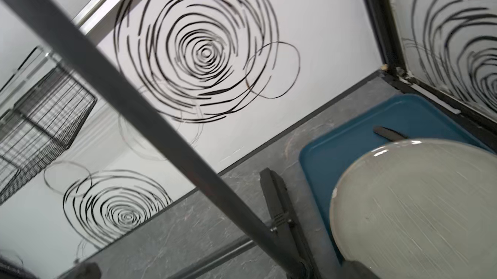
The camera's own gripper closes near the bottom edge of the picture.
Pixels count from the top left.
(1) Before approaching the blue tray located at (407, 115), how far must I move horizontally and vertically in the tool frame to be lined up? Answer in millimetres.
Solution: Right: 303 millimeters and down: 73 millimeters
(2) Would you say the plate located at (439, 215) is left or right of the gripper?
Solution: Right
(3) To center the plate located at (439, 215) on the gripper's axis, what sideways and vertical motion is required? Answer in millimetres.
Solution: Right: 257 millimeters and down: 128 millimeters
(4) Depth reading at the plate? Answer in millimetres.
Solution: About 297 millimeters
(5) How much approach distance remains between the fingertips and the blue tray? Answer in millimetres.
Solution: About 321 millimeters
